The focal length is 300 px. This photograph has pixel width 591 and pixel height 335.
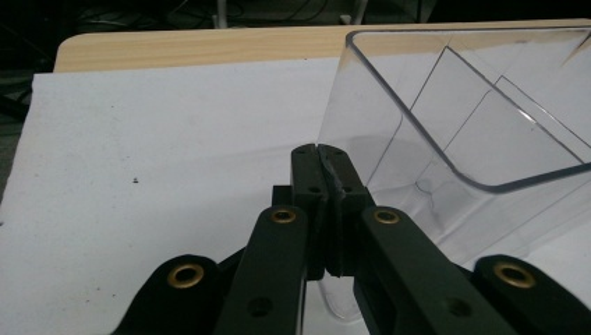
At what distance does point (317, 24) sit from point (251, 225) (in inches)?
69.76

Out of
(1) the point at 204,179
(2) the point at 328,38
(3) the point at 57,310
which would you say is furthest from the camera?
(2) the point at 328,38

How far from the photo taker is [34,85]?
0.659ft

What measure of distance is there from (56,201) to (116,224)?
1.34 inches

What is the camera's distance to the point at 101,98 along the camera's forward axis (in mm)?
203

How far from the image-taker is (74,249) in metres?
0.139

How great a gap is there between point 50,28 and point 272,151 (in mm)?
1262

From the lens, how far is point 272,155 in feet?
0.633

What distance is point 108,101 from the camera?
203 mm

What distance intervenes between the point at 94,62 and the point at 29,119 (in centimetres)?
10.0

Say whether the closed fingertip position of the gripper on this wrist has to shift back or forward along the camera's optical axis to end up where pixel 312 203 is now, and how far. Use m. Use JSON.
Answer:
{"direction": "back", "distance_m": 0.030}

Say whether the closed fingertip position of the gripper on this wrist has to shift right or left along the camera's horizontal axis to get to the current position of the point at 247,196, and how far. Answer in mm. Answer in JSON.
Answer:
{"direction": "left", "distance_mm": 37}

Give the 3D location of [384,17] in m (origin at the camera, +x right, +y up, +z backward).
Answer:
(0.546, 0.929, -1.862)

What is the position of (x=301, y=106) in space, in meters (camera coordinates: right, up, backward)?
(0.005, 0.046, -0.228)

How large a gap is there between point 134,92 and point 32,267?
0.125m

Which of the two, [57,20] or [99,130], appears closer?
[99,130]

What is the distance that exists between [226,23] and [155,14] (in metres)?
0.324

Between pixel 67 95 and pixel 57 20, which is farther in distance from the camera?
pixel 57 20

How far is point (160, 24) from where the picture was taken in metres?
1.447

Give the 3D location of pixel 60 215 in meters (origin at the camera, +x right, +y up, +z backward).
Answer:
(-0.116, -0.024, -0.148)

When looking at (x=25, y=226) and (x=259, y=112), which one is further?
(x=259, y=112)

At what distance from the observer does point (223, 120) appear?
0.679 feet

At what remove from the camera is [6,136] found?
2.916ft

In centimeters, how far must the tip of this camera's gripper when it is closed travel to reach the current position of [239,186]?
7.6

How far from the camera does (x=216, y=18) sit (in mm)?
1484

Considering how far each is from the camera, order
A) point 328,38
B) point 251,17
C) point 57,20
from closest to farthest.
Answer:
point 328,38, point 57,20, point 251,17

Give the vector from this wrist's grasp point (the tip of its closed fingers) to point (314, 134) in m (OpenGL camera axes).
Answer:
(0.003, 0.025, -0.099)
